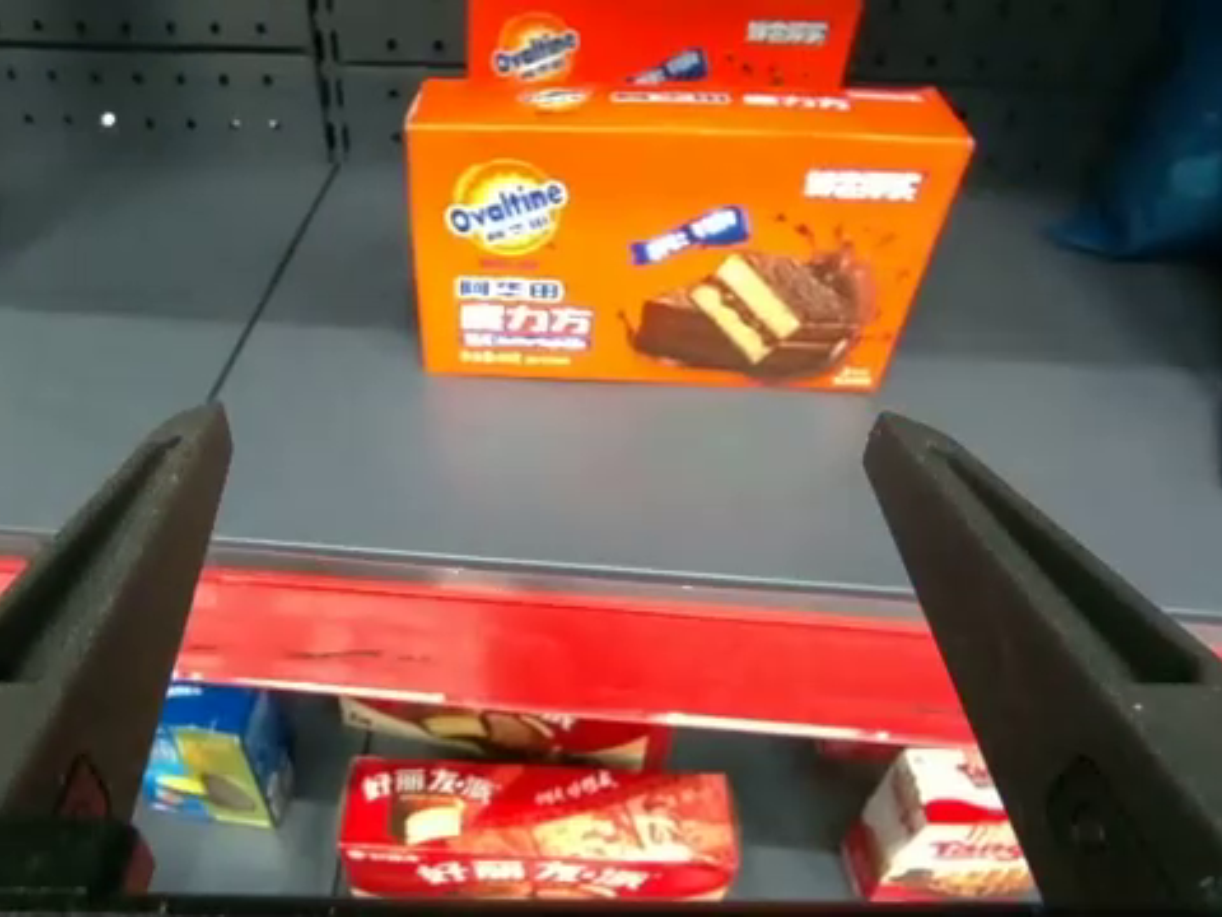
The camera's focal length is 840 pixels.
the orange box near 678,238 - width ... 9.8 cm
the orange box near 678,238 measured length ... 16.6 cm
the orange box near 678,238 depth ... 26.8 cm
